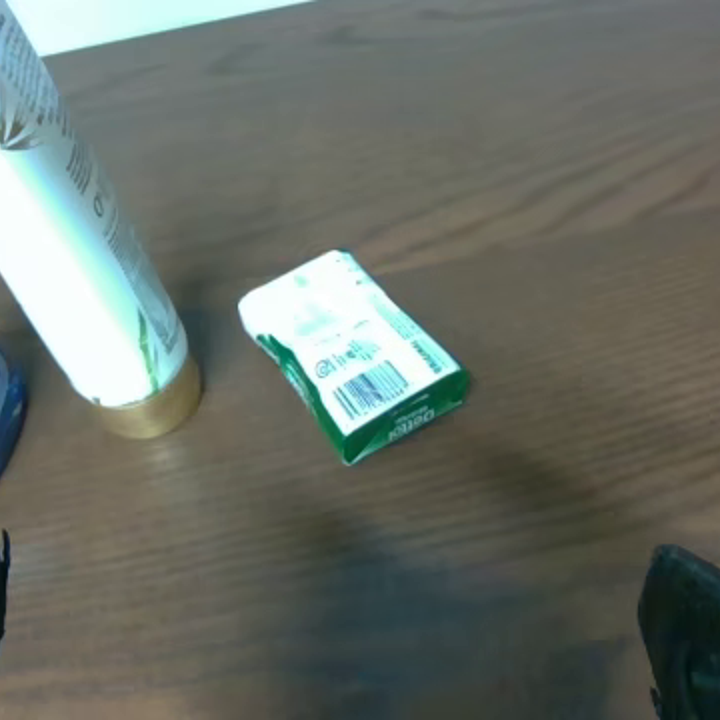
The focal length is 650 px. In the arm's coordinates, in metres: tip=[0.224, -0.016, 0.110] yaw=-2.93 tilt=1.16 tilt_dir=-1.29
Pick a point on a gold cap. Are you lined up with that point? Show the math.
Gold cap: at (147, 419)
Spot straight below the gripper: below the image
Gap right in the image ≈ -0.087 m
Gap up in the image ≈ 0.116 m
Image right, in the arm's axes = (cos(yaw), sin(yaw)) = (cos(-2.93), sin(-2.93)) = (-0.978, -0.210)
Image up, in the arm's axes = (-sin(yaw), cos(yaw)) = (0.210, -0.978)
Move = gap right × image right + gap up × image up = -0.087 × (-0.978, -0.210) + 0.116 × (0.210, -0.978) = (0.109, -0.095) m
New position = tip + move = (0.224, -0.016) + (0.109, -0.095) = (0.333, -0.111) m
Distance to move = √(0.109² + (-0.095)²) = 0.145 m
Lined up (within 0.02 m)? 0.145 ≥ 0.02, so no
